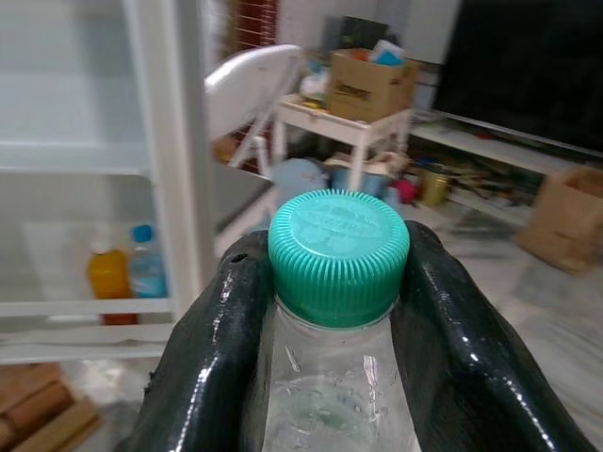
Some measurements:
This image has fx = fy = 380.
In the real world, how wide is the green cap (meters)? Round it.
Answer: around 0.03 meters
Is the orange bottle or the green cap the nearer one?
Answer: the green cap
